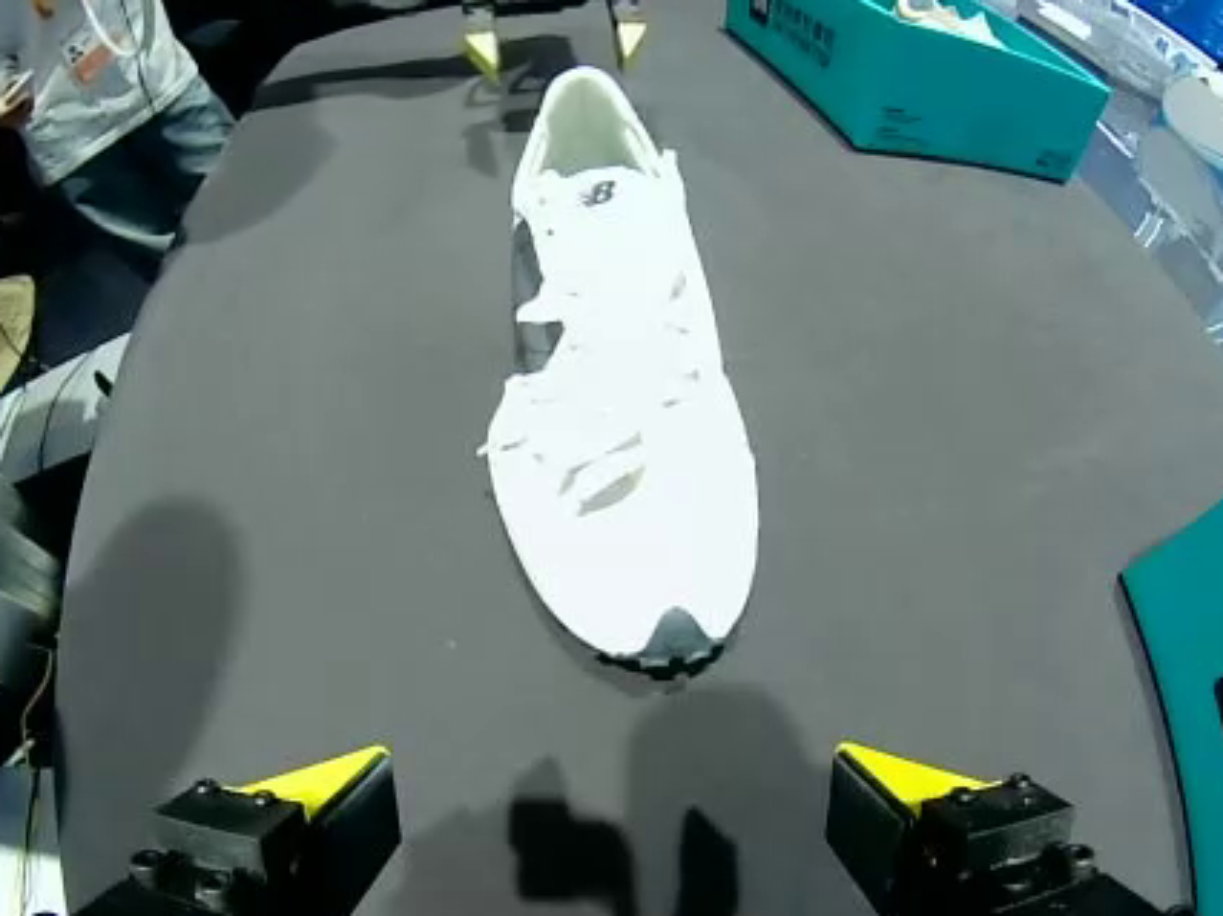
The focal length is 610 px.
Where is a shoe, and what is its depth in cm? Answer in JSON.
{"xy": [615, 452], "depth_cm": 21.5}
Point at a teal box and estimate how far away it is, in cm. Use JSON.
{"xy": [922, 93], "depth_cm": 36.7}
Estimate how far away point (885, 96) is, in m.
0.373
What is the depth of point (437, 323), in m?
0.330
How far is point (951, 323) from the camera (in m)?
0.335
